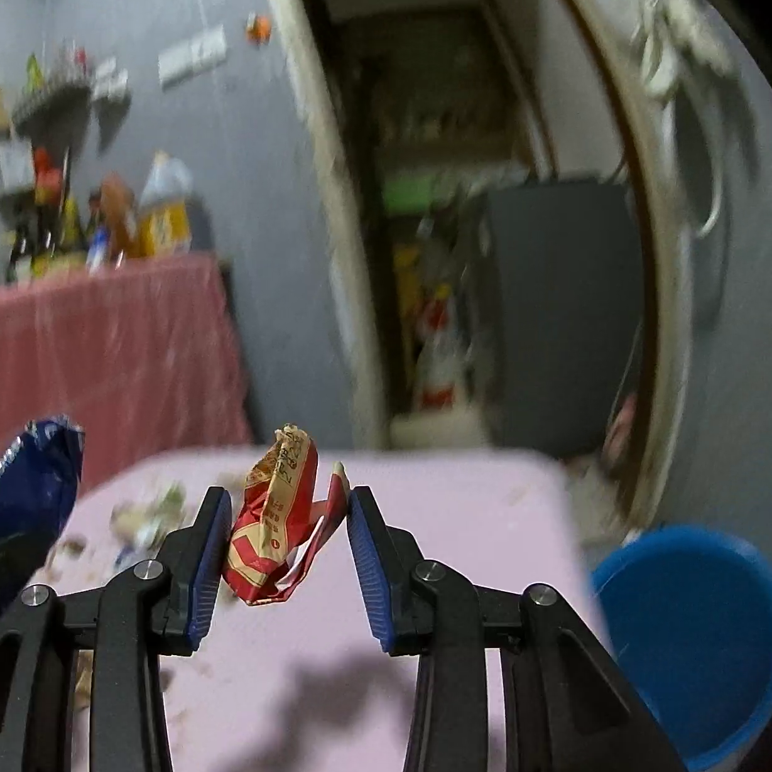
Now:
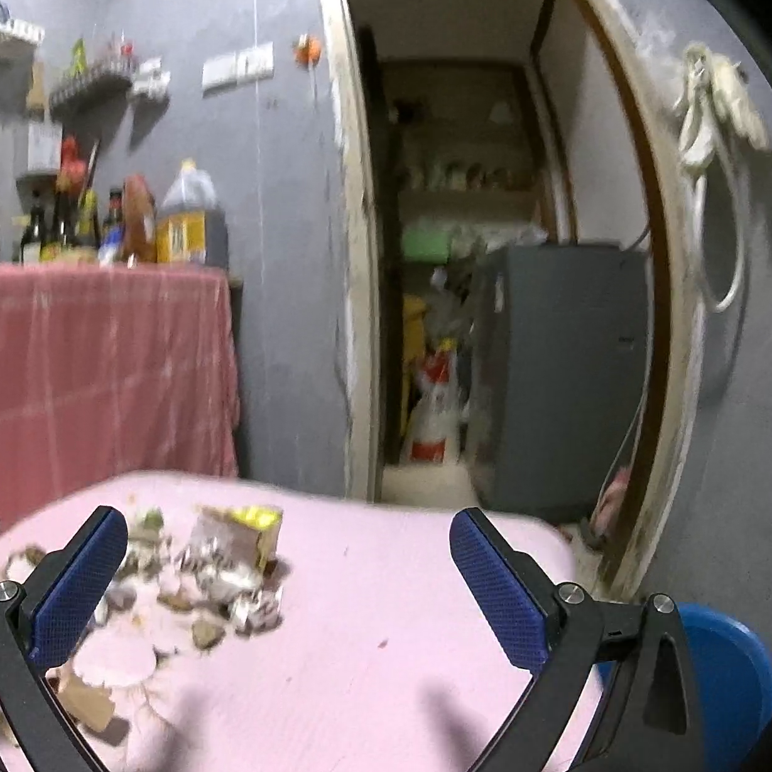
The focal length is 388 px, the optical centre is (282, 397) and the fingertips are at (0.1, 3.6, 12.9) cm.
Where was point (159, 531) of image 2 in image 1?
[181, 504]
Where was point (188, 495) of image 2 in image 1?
[205, 468]
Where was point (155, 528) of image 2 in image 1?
[178, 501]
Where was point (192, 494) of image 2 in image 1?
[209, 466]
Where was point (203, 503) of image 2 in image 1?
[222, 470]
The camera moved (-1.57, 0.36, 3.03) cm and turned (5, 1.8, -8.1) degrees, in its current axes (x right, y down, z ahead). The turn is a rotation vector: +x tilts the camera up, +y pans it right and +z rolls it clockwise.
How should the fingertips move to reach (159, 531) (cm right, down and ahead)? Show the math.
Match in image 1: (181, 504)
Lens distortion: too large to triangulate
Estimated depth: about 27.7 cm
Right of the camera: about -9.5 cm
Down from the camera: about 10.3 cm
From the fingertips = (right, down, depth) - fingertips = (-9.5, 10.3, 27.7) - (0.1, 3.6, 12.9) = (-9.6, 6.7, 14.8) cm
Between the fingers? no
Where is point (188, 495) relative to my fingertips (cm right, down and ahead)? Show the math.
Match in image 1: (205, 468)
Lens distortion: too large to triangulate
Estimated depth: about 35.8 cm
Right of the camera: about -9.0 cm
Down from the camera: about 9.5 cm
From the fingertips = (right, down, depth) - fingertips = (-9.0, 9.5, 35.8) - (0.1, 3.6, 12.9) = (-9.1, 5.9, 22.9) cm
Between the fingers? no
